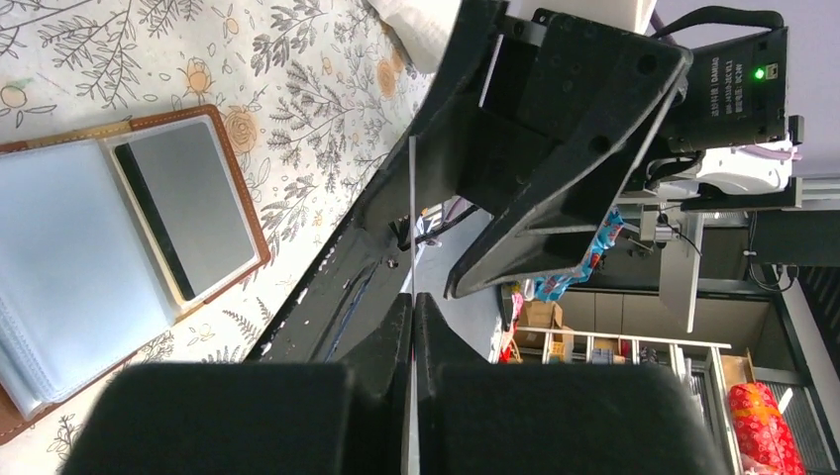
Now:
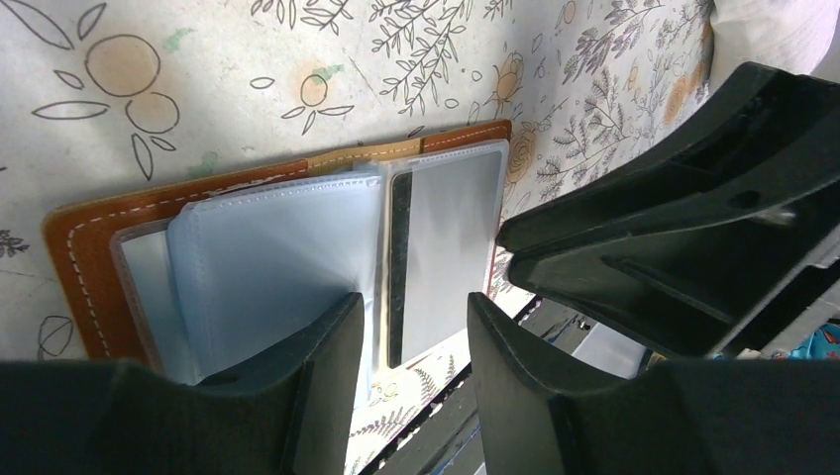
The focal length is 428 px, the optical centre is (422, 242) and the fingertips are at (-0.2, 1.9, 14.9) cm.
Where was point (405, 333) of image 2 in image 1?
[186, 270]
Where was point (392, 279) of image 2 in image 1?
[151, 227]
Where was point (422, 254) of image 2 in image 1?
[170, 204]
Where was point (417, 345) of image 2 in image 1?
[204, 279]
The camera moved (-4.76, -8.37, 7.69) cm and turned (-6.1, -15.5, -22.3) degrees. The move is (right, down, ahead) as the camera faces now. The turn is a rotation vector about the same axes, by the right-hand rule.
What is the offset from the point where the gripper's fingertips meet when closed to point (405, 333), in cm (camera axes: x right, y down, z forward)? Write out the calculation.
Same point in image 1: (186, 270)
Lens distortion: small
Without the rotation = (186, 270) rotated by (6.1, 15.5, 22.3) degrees = (331, 162)
Disparity in y = 162 − 333 = -171 px
Pixels from centre = 162 − 242 = -80 px
Depth = (focal length × move down − pixels from centre × move ahead) ÷ disparity = (428 × (-8.37) − (-80) × 7.69) ÷ (-171) = (-3582.36 − (-615.2)) ÷ (-171) = -2967.16 ÷ (-171) = 17.4 cm
Right of the camera = (x − centre x) × depth ÷ focal length = (405 − 422) × 17.4 ÷ 428 = -0.7 cm
Down from the camera = (y − centre y) × depth ÷ focal length = (333 − 242) × 17.4 ÷ 428 = 3.7 cm
Offset = (right, down, depth) − fingertips = (-0.7, 3.7, 17.4) − (-0.2, 1.9, 14.9) = (-0.5, 1.8, 2.5) cm
Between the fingers? no
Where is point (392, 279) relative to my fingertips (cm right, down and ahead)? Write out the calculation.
Same point in image 1: (151, 227)
Lens distortion: small
Without the rotation = (151, 227) rotated by (6.1, 15.5, 22.3) degrees = (317, 115)
Disparity in y = 115 − 279 = -164 px
Pixels from centre = 115 − 242 = -127 px
Depth = (focal length × move down − pixels from centre × move ahead) ÷ disparity = (428 × (-8.37) − (-127) × 7.69) ÷ (-164) = (-3582.36 − (-976.63)) ÷ (-164) = -2605.73 ÷ (-164) = 15.9 cm
Right of the camera = (x − centre x) × depth ÷ focal length = (392 − 422) × 15.9 ÷ 428 = -1.1 cm
Down from the camera = (y − centre y) × depth ÷ focal length = (279 − 242) × 15.9 ÷ 428 = 1.4 cm
Offset = (right, down, depth) − fingertips = (-1.1, 1.4, 15.9) − (-0.2, 1.9, 14.9) = (-0.9, -0.5, 1.0) cm
Between the fingers? maybe
